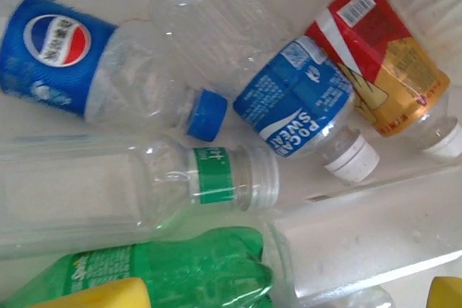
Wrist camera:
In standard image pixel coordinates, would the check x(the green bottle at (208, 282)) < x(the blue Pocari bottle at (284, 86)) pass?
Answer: yes
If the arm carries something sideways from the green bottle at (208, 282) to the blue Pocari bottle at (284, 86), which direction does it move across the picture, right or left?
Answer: right
